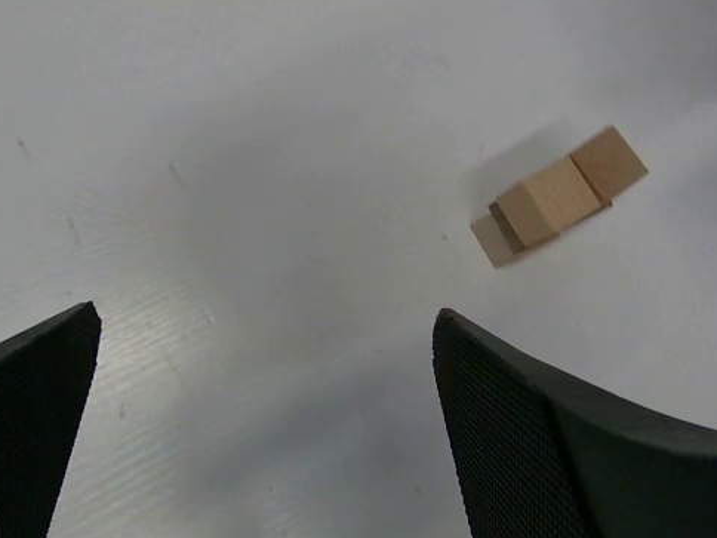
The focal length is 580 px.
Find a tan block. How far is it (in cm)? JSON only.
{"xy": [611, 168], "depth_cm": 28.1}
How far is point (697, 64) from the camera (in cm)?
39.0
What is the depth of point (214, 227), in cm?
33.0
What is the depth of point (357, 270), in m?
0.33
